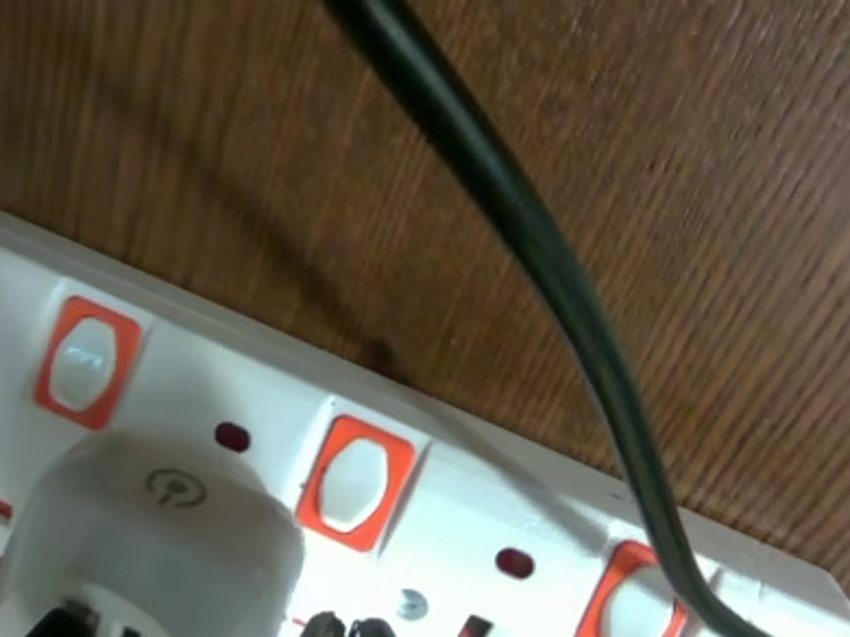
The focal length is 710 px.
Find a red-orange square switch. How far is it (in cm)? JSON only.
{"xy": [92, 347], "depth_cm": 12.9}
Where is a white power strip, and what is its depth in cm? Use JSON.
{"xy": [484, 548], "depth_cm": 12.4}
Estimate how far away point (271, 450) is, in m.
0.126
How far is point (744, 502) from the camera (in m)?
0.136
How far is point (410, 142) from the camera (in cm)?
12.7
